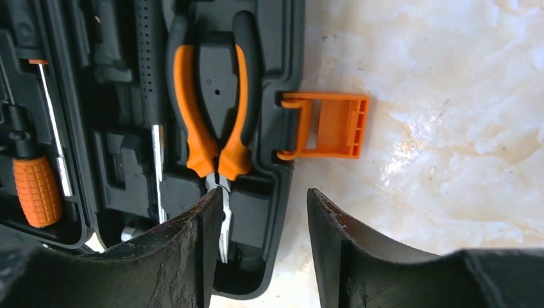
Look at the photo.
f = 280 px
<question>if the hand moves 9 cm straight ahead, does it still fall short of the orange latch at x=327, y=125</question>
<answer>No.</answer>
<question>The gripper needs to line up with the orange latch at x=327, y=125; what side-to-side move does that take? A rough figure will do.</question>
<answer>4 cm right.</answer>
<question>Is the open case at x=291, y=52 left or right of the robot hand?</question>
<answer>Right.</answer>
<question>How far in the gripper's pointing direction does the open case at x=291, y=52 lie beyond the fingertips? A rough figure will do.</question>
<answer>Roughly 4 cm.</answer>
